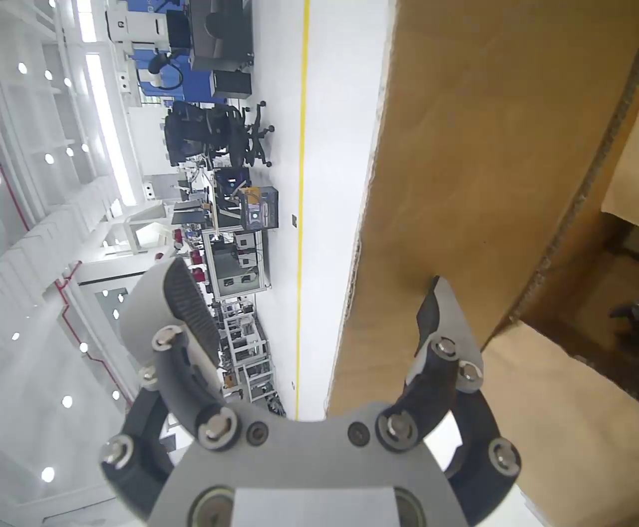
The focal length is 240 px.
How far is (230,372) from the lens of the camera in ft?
17.852

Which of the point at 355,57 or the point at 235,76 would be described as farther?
the point at 235,76

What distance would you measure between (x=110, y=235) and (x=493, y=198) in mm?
9568

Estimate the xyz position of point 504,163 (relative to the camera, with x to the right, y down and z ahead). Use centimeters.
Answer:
(7.9, -4.1, 9.3)

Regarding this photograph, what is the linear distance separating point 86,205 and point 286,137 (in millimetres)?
6786

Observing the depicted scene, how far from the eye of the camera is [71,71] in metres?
4.699

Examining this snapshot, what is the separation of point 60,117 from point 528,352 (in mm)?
8760

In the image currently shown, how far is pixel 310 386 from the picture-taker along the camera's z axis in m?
2.992

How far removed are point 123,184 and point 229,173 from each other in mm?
5138

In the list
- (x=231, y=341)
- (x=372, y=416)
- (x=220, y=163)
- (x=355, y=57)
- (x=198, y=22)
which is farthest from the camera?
(x=231, y=341)

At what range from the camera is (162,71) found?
2.904 meters

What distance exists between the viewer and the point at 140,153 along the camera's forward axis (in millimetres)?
6347

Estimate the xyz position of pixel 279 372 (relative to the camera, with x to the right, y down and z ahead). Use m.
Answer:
(-0.572, 2.004, 4.445)

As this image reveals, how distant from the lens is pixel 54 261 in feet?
15.752

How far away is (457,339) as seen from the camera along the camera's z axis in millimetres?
82

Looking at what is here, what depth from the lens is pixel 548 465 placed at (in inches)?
5.43

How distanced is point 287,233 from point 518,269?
265.4 cm

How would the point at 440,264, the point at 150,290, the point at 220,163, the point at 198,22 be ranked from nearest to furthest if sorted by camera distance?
the point at 150,290 → the point at 440,264 → the point at 198,22 → the point at 220,163

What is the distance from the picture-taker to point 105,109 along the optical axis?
213.12 inches

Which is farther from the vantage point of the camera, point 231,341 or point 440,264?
point 231,341

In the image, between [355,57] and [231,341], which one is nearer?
[355,57]

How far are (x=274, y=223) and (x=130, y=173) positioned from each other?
629.6 centimetres

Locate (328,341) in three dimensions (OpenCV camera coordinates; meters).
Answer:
(0.176, 0.721, 2.266)
